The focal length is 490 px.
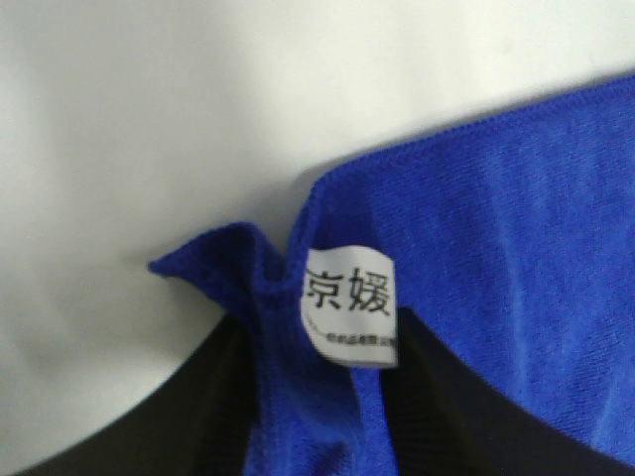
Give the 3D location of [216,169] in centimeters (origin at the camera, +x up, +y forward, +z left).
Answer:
(1.2, 12.0, 2.4)

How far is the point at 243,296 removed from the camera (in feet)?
0.358

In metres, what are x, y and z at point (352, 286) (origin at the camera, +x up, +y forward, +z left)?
(-0.015, 0.102, -0.008)

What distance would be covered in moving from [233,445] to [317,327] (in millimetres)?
27

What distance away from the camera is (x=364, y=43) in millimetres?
127

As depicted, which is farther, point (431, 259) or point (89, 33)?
point (431, 259)

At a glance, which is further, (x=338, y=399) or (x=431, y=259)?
(x=431, y=259)

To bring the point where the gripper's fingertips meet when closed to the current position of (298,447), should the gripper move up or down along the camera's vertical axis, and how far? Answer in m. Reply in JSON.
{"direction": "down", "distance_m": 0.023}

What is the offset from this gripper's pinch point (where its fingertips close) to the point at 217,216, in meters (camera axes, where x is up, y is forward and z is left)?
(0.032, 0.002, 0.025)

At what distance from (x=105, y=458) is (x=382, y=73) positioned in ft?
0.350

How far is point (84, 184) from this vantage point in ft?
0.364

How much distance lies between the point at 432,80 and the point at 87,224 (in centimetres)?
9.6

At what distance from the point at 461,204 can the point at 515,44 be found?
5.0cm

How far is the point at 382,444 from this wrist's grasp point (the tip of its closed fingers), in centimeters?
3.9

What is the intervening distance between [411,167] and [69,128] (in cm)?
8.3

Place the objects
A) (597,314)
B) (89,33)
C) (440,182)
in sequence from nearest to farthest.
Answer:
(89,33) → (440,182) → (597,314)

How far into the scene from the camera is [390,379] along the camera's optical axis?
10.9cm

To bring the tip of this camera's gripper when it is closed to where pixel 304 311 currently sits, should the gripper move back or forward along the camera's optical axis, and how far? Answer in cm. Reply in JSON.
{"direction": "back", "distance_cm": 2.3}

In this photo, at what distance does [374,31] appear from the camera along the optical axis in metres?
0.128

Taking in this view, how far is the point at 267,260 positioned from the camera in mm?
107

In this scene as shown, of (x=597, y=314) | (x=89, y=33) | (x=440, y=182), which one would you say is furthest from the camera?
(x=597, y=314)

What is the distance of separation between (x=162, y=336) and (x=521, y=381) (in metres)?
0.114

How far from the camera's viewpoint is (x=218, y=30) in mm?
114

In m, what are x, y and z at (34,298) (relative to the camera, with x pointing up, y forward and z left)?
(-0.019, 0.113, 0.064)

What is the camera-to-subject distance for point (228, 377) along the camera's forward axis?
89 millimetres

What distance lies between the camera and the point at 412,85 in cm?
13.5
